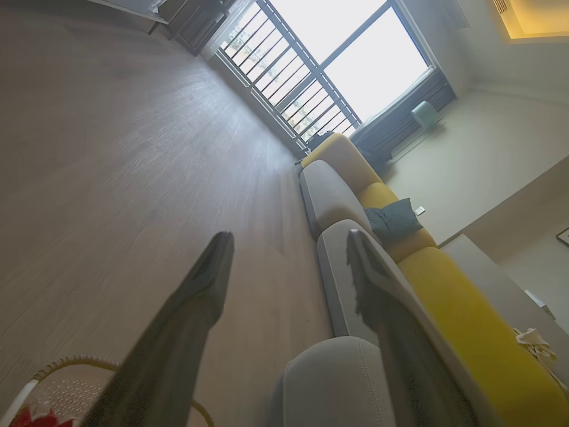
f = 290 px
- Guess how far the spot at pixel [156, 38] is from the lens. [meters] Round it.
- roughly 2.19 m
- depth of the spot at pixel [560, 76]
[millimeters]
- roughly 2089 mm
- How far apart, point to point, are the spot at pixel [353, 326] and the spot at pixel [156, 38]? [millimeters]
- roughly 2410 mm
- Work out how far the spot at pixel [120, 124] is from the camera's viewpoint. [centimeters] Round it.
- roughly 111 cm
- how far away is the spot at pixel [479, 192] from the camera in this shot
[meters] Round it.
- roughly 2.22 m
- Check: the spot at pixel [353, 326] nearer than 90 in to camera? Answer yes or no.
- yes
